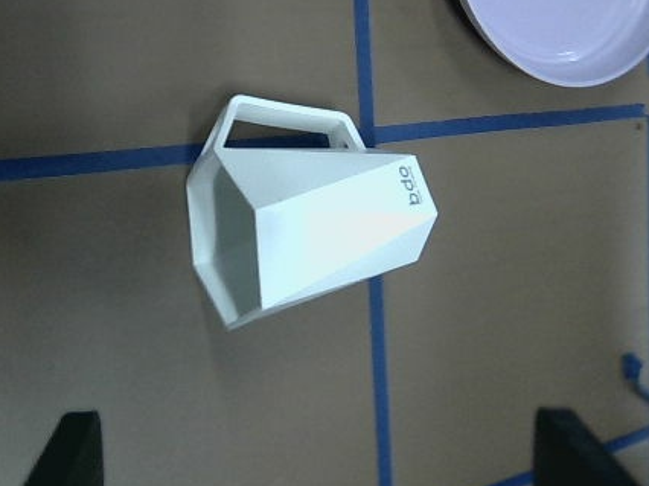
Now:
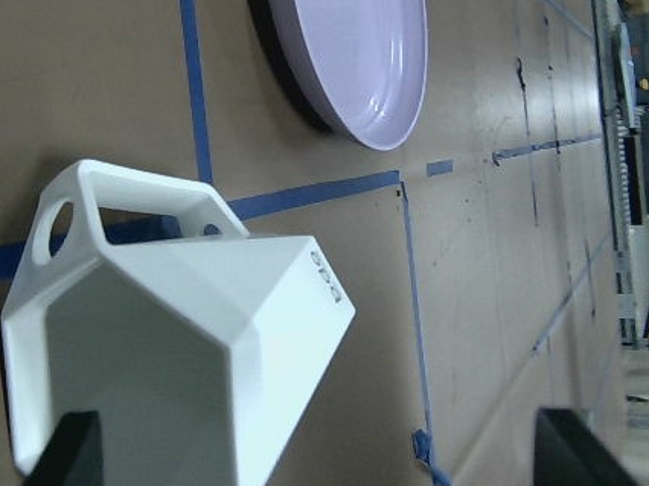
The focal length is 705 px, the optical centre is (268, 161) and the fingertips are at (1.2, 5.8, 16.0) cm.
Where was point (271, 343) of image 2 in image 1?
[307, 215]
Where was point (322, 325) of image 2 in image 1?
[389, 216]
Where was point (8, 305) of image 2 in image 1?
[190, 178]
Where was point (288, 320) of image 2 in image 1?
[334, 206]
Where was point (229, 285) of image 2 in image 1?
[292, 177]
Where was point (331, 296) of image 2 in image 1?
[407, 199]
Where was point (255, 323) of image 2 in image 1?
[291, 201]
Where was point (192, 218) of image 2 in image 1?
[335, 136]
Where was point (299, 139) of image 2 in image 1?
[485, 75]
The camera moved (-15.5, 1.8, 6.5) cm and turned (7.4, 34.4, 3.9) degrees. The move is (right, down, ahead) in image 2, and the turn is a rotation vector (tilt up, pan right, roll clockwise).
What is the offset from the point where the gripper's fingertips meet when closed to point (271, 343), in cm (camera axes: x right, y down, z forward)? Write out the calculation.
Same point in image 1: (307, 215)
Lens distortion: small
Without the rotation = (307, 215) rotated by (-7.4, -34.4, -3.9) degrees = (-156, 341)
Parallax in x = -156 − 271 = -427 px
Pixels from centre = -156 − 268 = -424 px
Depth = (focal length × move right − pixels from centre × move ahead) / parallax = (705 × (-15.5) − (-424) × 6.5) / (-427) = (-10927.5 − (-2756)) / (-427) = -8171.5 / (-427) = 19.1 cm
Right of the camera = (x − centre x) × depth / focal length = (271 − 268) × 19.1 / 705 = 0.1 cm
Down from the camera = (y − centre y) × depth / focal length = (343 − 161) × 19.1 / 705 = 4.9 cm
From the fingertips = (right, down, depth) − fingertips = (0.1, 4.9, 19.1) − (1.2, 5.8, 16.0) = (-1.1, -0.9, 3.1) cm
Between the fingers? no
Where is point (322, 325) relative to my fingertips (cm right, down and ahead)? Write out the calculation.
Same point in image 1: (389, 216)
Lens distortion: small
Without the rotation = (389, 216) rotated by (-7.4, -34.4, -3.9) degrees = (-50, 327)
Parallax in x = -50 − 322 = -372 px
Pixels from centre = -50 − 268 = -318 px
Depth = (focal length × move right − pixels from centre × move ahead) / parallax = (705 × (-15.5) − (-318) × 6.5) / (-372) = (-10927.5 − (-2067)) / (-372) = -8860.5 / (-372) = 23.8 cm
Right of the camera = (x − centre x) × depth / focal length = (322 − 268) × 23.8 / 705 = 1.8 cm
Down from the camera = (y − centre y) × depth / focal length = (325 − 161) × 23.8 / 705 = 5.5 cm
From the fingertips = (right, down, depth) − fingertips = (1.8, 5.5, 23.8) − (1.2, 5.8, 16.0) = (0.6, -0.3, 7.8) cm
Between the fingers? no
